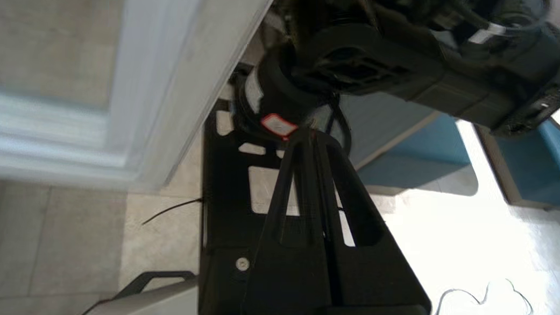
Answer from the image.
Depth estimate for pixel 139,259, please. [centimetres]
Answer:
119.4
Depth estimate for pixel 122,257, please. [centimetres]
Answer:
116.6
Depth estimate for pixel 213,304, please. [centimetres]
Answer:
32.8
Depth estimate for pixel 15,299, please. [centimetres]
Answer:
97.4
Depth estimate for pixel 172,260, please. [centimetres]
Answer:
125.6
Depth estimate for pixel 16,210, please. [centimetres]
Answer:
105.4
